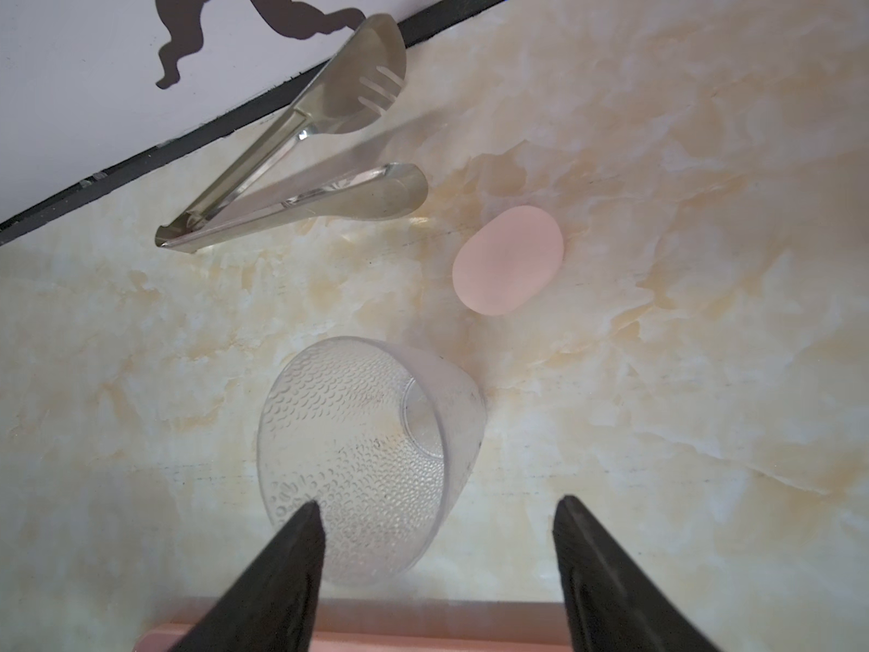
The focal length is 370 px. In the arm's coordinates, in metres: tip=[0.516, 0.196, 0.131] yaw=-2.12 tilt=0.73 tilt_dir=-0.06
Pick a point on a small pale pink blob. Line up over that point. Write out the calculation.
Small pale pink blob: at (509, 261)
Spot straight below the gripper: (516, 442)
Error right in the picture ≈ 0.005 m
Error up in the picture ≈ 0.086 m
Picture right, in the arm's axes = (cos(yaw), sin(yaw)) = (cos(-2.12), sin(-2.12)) = (-0.522, -0.853)
Picture up, in the arm's axes = (-sin(yaw), cos(yaw)) = (0.853, -0.522)
Move = error right × picture right + error up × picture up = 0.005 × (-0.522, -0.853) + 0.086 × (0.853, -0.522) = (0.071, -0.049) m
Goal = tip + move = (0.516, 0.196) + (0.071, -0.049) = (0.587, 0.147) m
Distance to move = √(0.071² + (-0.049)²) = 0.086 m
Lined up to begin with (within 0.02 m)? 0.086 ≥ 0.02, so no
